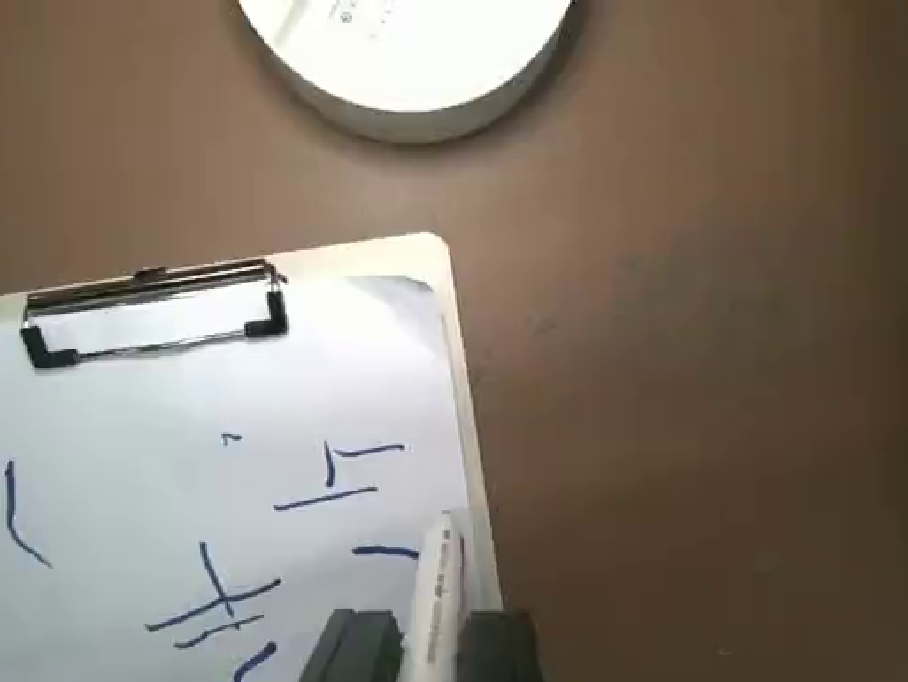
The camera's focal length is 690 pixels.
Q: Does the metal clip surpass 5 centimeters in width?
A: Nope
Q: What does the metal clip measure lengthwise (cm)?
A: 9.6
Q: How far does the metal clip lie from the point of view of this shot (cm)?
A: 25.3
